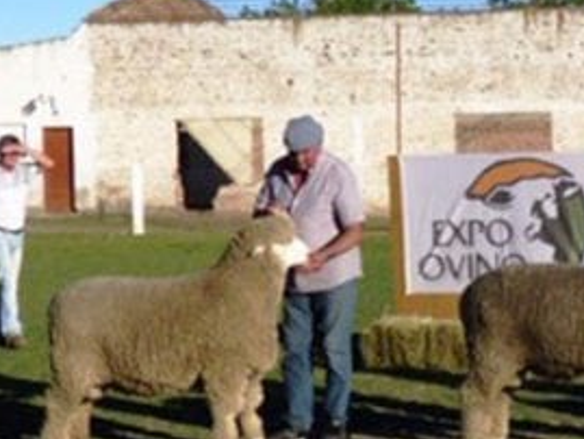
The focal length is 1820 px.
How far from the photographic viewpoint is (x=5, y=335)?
15295 mm

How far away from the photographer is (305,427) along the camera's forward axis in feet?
32.8

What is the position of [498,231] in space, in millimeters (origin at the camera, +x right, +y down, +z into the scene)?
(1491, 88, 13110)

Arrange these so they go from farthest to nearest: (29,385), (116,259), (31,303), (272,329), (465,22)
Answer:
(465,22), (116,259), (31,303), (29,385), (272,329)

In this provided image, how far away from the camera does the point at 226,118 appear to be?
39718 mm

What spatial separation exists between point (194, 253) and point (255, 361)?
1691cm

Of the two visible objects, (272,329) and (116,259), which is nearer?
(272,329)

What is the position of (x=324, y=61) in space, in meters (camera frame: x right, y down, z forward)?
(0.70, -3.38, 39.05)

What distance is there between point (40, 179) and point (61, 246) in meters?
11.8

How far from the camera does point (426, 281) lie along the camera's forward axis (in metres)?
13.5

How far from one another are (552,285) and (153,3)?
3637 cm

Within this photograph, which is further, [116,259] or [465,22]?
[465,22]

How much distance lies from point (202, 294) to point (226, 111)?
99.7ft

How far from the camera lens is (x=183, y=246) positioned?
2788 cm

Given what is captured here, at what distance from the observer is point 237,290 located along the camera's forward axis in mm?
9431

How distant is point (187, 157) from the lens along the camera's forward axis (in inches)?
1609

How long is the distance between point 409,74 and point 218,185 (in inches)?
206

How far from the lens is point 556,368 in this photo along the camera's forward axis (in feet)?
29.6

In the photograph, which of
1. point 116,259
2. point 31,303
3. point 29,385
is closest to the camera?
point 29,385

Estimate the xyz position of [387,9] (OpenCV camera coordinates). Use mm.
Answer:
(2260, -4978, 43106)

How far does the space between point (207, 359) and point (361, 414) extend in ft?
6.69

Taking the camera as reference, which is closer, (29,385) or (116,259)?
(29,385)

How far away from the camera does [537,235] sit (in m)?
13.0
